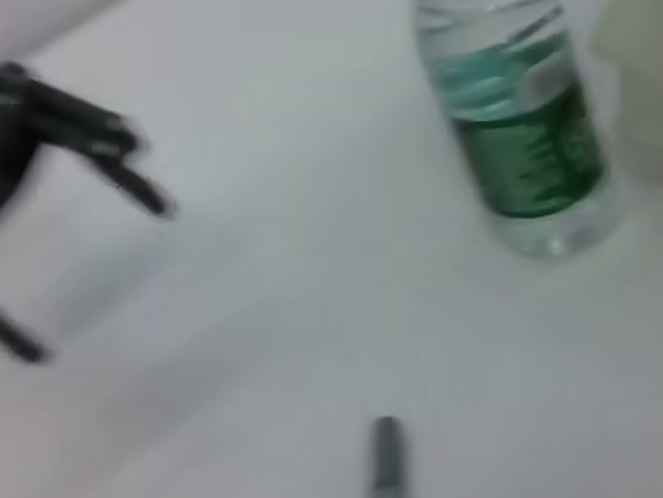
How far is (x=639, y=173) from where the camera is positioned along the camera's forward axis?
1.541 ft

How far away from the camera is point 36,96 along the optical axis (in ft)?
1.310

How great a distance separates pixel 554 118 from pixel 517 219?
0.171ft

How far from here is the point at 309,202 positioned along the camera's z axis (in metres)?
0.553

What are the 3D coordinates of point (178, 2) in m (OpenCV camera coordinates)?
(-0.119, -0.192, 0.808)

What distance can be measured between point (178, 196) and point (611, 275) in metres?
0.275

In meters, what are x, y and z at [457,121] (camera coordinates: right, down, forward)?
(0.051, -0.052, 0.415)

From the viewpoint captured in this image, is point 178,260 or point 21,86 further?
point 178,260

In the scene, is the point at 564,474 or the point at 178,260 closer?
the point at 564,474

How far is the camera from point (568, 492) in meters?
0.365

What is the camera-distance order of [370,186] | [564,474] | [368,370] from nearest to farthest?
[564,474]
[368,370]
[370,186]

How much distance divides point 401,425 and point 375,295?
7.9cm

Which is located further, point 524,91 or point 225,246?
point 225,246

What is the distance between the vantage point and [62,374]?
528 millimetres

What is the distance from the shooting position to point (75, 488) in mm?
466

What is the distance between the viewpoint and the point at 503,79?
0.390m

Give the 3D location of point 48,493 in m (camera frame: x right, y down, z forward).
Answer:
(-0.123, 0.107, 0.469)

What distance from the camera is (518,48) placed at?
15.12 inches

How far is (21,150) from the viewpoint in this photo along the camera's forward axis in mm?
397

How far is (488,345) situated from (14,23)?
1.843 ft

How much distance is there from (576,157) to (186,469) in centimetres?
21.0

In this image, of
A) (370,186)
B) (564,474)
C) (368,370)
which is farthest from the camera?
(370,186)
